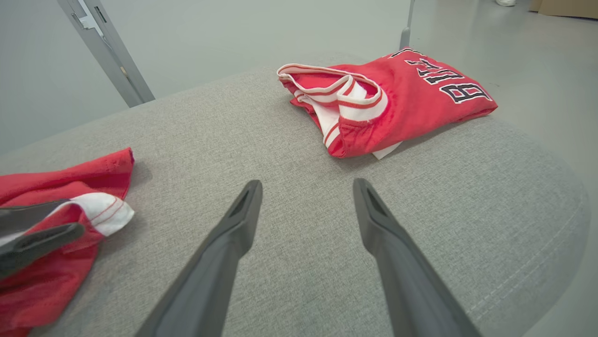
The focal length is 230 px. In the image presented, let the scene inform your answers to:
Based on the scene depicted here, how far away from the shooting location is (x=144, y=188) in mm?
216

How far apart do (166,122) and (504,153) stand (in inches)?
15.35

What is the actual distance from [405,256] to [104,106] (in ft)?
2.675

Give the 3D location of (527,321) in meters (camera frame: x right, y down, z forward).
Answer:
(0.151, 0.100, 0.139)

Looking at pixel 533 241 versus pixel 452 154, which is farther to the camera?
pixel 452 154

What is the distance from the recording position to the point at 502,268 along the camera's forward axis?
15.2 centimetres

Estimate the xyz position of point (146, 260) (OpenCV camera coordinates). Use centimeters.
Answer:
(-11.2, 6.9, 16.8)

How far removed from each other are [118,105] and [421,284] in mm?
814

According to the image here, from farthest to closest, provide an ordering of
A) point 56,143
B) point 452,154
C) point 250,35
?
point 250,35 > point 56,143 > point 452,154

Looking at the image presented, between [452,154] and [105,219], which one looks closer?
[105,219]

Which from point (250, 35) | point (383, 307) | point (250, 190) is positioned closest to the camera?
point (250, 190)

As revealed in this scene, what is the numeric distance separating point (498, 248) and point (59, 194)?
333 millimetres

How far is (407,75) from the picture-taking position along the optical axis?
9.46 inches

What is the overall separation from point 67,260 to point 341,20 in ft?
2.993

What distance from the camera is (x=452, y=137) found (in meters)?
0.229

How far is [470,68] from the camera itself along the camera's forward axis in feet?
3.989

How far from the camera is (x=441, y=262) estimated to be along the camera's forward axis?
6.12 inches

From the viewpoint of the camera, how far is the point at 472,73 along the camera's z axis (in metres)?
1.172

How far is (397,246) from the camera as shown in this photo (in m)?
0.071

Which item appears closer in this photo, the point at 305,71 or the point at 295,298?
the point at 295,298

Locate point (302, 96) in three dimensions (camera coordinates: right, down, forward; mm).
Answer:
(6, -84, 269)

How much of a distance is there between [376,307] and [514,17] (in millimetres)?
2646

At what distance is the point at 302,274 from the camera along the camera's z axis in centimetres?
15.6
